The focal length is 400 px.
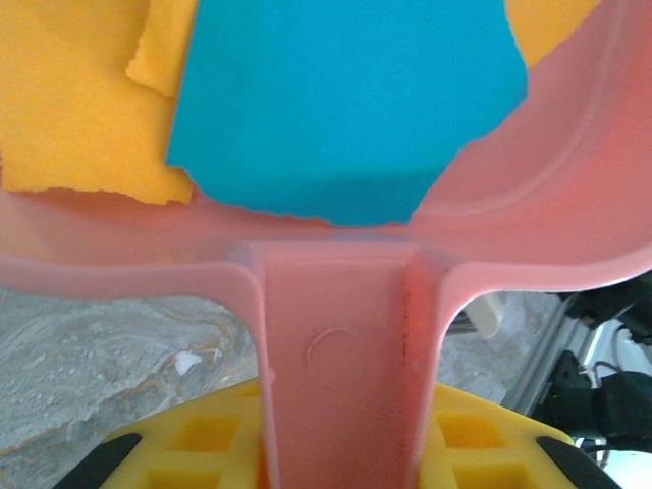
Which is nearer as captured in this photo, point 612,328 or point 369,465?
point 369,465

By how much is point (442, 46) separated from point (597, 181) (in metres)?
0.040

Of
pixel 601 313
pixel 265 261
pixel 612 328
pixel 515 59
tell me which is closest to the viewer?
pixel 265 261

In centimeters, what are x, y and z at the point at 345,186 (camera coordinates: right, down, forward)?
(0.3, -1.1, 7.7)

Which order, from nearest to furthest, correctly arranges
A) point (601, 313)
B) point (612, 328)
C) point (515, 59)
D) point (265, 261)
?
point (265, 261)
point (515, 59)
point (601, 313)
point (612, 328)

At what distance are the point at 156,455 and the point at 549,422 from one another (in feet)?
2.002

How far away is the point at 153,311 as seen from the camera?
1.110 feet

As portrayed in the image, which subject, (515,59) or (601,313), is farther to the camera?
(601,313)

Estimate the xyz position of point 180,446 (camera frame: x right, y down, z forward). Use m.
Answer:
(-0.025, 0.034, 0.067)

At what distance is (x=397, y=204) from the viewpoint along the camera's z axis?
79 mm

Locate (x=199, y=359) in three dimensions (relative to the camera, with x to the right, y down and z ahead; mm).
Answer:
(-114, 99, 345)

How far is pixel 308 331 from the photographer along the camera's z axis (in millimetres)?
61

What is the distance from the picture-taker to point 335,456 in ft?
0.220

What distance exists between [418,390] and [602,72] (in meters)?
0.074

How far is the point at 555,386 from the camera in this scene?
1.831ft

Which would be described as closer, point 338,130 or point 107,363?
point 338,130

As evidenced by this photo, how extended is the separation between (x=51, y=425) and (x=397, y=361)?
1.054 feet

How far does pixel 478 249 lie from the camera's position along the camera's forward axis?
0.066 metres

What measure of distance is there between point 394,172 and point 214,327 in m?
0.318

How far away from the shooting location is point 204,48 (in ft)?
0.227

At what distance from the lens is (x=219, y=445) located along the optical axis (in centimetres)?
7.2

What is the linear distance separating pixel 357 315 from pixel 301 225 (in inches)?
0.87

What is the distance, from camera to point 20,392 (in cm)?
27.8
